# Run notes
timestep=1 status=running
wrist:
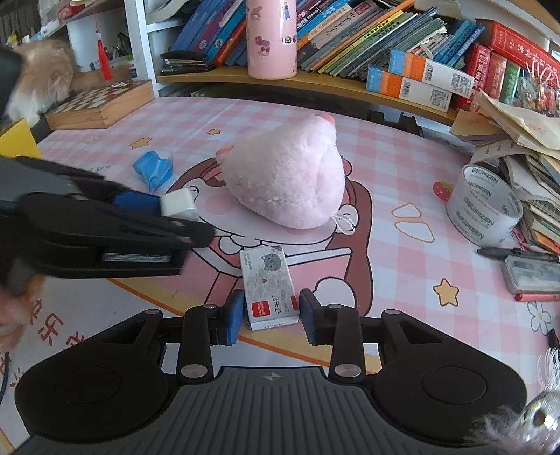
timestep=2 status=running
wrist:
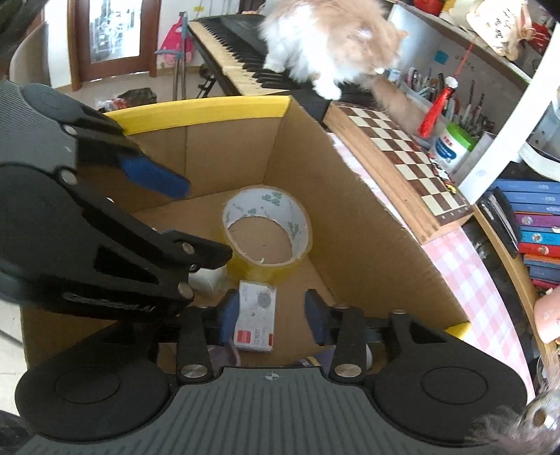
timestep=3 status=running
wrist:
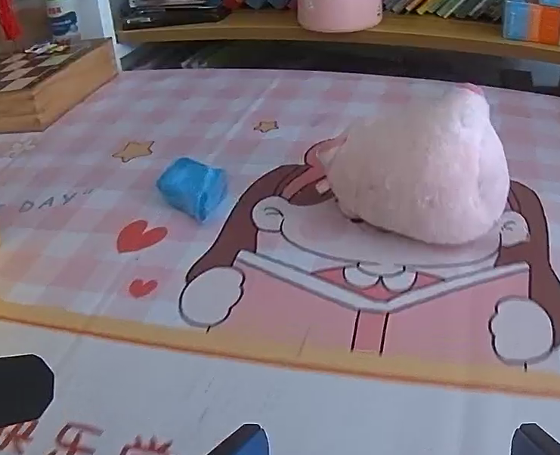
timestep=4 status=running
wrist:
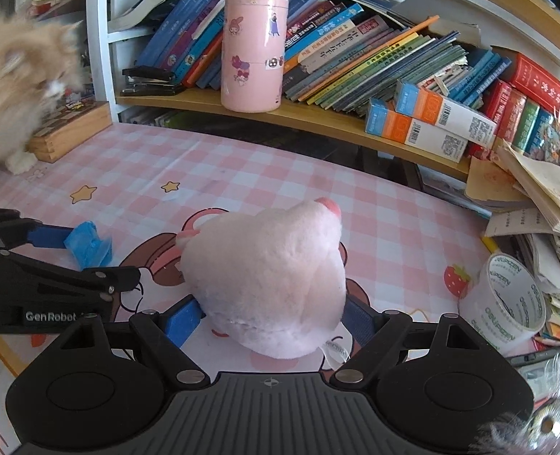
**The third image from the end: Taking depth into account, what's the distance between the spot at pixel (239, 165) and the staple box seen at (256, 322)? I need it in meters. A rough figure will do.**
0.16 metres or so.

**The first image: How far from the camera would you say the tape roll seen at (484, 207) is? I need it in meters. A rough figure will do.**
Depth: 0.17 metres.

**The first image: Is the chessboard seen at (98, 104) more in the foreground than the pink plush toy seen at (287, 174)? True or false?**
False

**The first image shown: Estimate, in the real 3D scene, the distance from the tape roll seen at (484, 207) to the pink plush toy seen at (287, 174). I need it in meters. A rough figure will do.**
0.18 metres or so.

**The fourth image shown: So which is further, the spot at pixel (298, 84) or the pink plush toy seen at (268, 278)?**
The spot at pixel (298, 84), by depth.

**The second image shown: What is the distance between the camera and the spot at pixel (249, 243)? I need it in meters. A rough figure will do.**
About 0.25 metres.

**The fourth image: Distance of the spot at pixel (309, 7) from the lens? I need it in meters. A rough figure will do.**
It's about 0.28 metres away.

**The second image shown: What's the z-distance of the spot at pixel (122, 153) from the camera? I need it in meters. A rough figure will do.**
I'd say 0.13 metres.

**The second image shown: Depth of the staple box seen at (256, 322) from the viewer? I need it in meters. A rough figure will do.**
Its depth is about 0.19 metres.

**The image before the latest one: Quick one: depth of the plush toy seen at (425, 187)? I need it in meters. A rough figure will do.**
The depth is 0.28 metres.

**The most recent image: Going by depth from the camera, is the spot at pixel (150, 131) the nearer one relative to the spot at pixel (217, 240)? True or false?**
False

